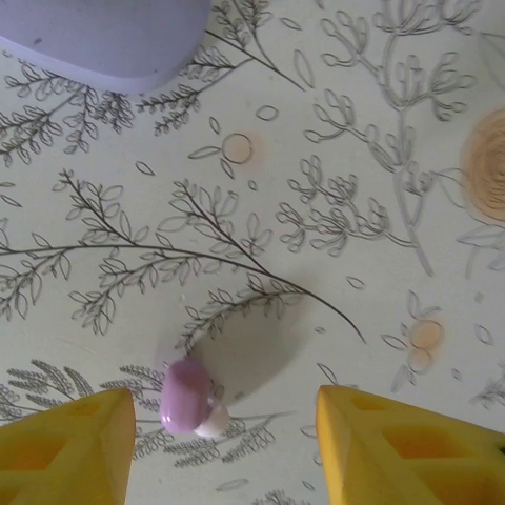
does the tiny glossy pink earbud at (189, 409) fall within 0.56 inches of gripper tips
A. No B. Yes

A

